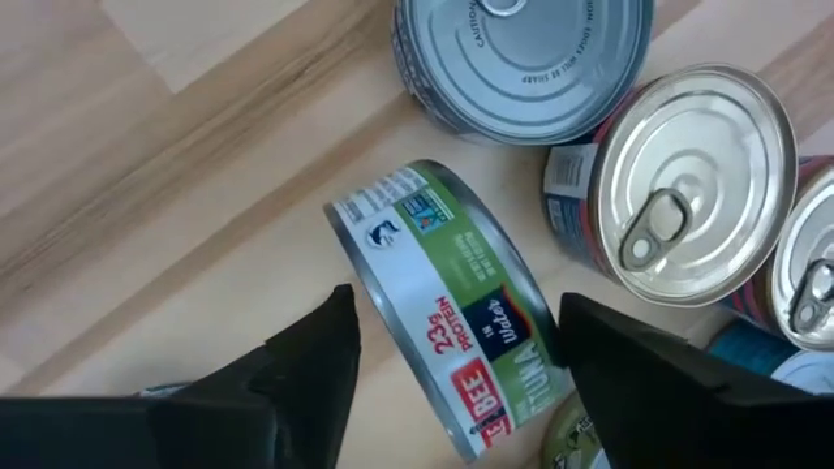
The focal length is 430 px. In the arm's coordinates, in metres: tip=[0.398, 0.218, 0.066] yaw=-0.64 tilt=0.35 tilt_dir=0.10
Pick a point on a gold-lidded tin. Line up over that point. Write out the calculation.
Gold-lidded tin: pixel (690, 170)
Going straight down, the gripper lands at: (463, 310)
Offset right in the picture ≈ 0.094 m
Offset up in the picture ≈ 0.038 m
Picture right, in the arm's axes = (cos(yaw), sin(yaw)) = (cos(-0.64), sin(-0.64)) = (0.802, -0.597)
Picture up, in the arm's axes = (-sin(yaw), cos(yaw)) = (0.597, 0.802)
Move = offset right * picture right + offset up * picture up = 0.094 * (0.802, -0.597) + 0.038 * (0.597, 0.802) = (0.098, -0.026) m
Goal = tip + move = (0.398, 0.218) + (0.098, -0.026) = (0.496, 0.192) m
Distance to move = sqrt(0.098^2 + (-0.026)^2) = 0.101 m
Lined up before moving (within 0.02 m)? 0.101 >= 0.02, so no
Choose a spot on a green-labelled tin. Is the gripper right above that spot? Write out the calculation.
Green-labelled tin: pixel (437, 293)
Going straight down, the gripper lands at: (463, 310)
Offset right in the picture ≈ -0.012 m
Offset up in the picture ≈ 0.009 m
Picture right, in the arm's axes = (cos(yaw), sin(yaw)) = (cos(-0.64), sin(-0.64)) = (0.802, -0.597)
Picture up, in the arm's axes = (-sin(yaw), cos(yaw)) = (0.597, 0.802)
Move = offset right * picture right + offset up * picture up = -0.012 * (0.802, -0.597) + 0.009 * (0.597, 0.802) = (-0.004, 0.014) m
Goal = tip + move = (0.398, 0.218) + (-0.004, 0.014) = (0.394, 0.232) m
Distance to move = sqrt((-0.004)^2 + 0.014^2) = 0.015 m
Lined up (within 0.02 m)? 0.015 < 0.02, so yes
